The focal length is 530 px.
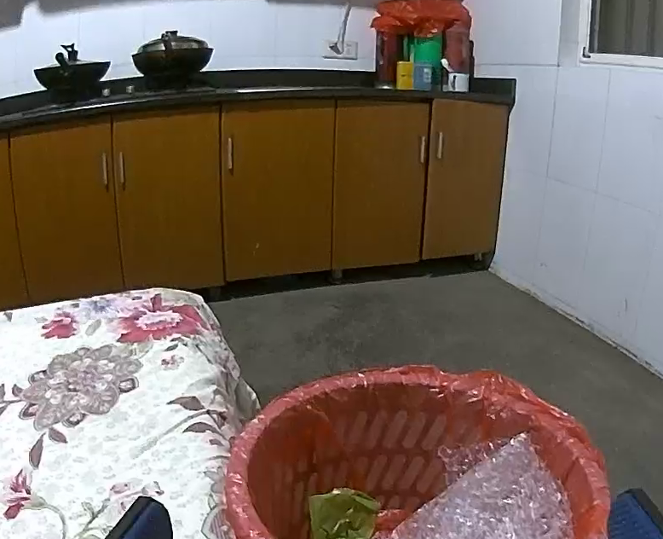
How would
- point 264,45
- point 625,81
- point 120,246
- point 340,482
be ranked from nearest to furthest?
point 340,482
point 625,81
point 120,246
point 264,45

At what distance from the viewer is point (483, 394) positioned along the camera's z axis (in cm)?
45.3

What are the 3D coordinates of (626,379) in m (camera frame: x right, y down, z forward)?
(0.902, 0.316, 1.405)

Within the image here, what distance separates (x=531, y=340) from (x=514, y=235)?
62.2 cm

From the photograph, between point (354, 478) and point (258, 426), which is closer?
point (258, 426)

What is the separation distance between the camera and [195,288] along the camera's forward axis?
1920 millimetres

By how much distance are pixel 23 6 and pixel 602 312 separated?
2.678 metres

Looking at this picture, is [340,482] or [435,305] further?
[435,305]

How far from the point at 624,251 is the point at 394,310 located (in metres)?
0.837

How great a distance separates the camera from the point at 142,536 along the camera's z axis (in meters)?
0.097

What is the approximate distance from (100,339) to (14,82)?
1.998 m

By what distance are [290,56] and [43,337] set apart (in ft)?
6.644

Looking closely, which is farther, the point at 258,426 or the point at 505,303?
the point at 505,303

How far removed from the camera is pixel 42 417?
40.8 centimetres

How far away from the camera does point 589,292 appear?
172.3 centimetres

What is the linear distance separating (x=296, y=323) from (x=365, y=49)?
139.7 cm

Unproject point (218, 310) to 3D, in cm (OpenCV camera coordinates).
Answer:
(-41.3, 14.3, 189.1)

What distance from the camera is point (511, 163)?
2099mm

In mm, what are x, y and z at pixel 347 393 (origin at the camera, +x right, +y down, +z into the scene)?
(13, 110, 462)

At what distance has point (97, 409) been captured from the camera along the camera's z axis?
0.422 metres

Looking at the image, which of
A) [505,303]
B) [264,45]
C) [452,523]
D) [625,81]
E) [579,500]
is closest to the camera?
[579,500]

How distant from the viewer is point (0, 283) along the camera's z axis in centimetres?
165.6

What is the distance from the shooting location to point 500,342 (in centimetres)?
164.4
